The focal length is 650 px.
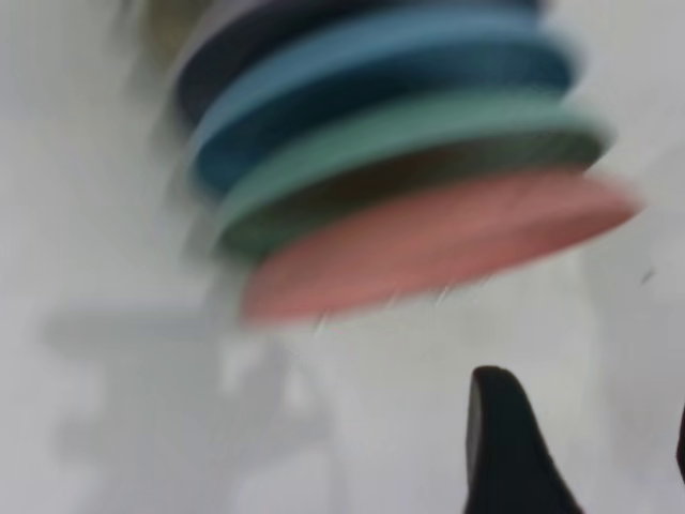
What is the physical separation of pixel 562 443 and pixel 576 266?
12.2 centimetres

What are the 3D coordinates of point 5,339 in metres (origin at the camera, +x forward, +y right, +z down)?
(0.378, -0.196, 0.043)

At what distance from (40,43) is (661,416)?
18.74 inches

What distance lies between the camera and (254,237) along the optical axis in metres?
0.35

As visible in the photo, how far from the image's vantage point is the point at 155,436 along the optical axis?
0.39m

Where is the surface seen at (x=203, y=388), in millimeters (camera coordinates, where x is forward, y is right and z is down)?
(398, -88, 75)

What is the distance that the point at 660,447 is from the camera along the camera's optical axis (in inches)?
17.94

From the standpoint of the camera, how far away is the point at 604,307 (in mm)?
463

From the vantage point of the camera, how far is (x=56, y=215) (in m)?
0.39

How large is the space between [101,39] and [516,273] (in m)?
0.31

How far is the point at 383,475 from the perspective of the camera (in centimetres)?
41.3

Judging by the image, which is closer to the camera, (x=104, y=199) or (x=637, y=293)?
(x=104, y=199)

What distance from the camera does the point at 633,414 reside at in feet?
1.49

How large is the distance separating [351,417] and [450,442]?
0.07 m

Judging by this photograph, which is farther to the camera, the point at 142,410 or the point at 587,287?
the point at 587,287

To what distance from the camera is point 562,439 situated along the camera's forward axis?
1.449 ft

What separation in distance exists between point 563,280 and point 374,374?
15.2 centimetres

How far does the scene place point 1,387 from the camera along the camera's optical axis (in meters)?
0.37

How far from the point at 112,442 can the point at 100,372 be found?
0.136 feet

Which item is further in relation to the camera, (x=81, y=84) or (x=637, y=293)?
(x=637, y=293)

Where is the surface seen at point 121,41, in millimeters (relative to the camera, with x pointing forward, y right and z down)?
(418, -144, -141)
